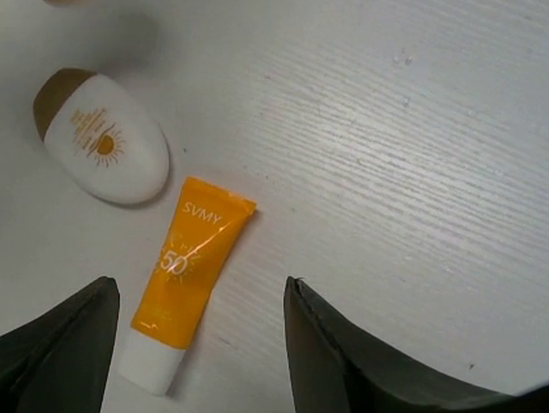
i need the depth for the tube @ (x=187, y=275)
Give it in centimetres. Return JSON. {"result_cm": 26.3}
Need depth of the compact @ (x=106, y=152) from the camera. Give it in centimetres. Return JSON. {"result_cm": 28.3}
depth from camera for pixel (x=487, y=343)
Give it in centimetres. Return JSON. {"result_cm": 24.6}
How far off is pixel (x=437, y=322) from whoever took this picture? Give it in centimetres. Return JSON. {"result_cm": 25.2}
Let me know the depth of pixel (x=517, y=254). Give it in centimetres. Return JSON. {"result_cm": 24.9}
